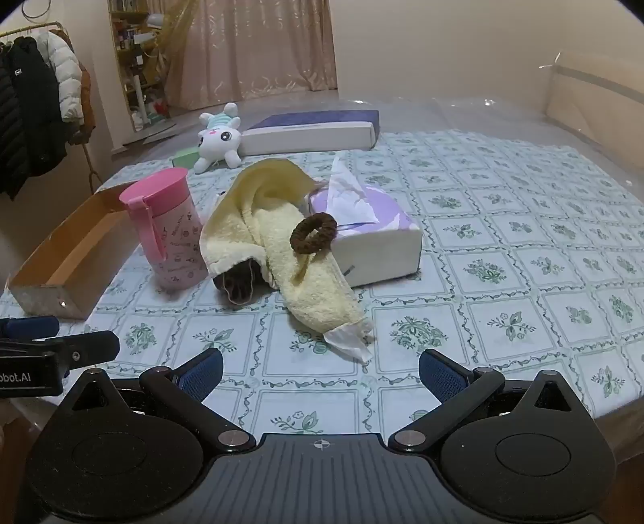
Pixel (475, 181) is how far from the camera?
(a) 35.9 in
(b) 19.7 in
(b)
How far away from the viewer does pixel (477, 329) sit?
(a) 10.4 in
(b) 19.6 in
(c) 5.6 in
(a)
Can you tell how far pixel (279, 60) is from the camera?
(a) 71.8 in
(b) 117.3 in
(a)
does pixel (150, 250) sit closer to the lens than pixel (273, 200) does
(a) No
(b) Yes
(b)
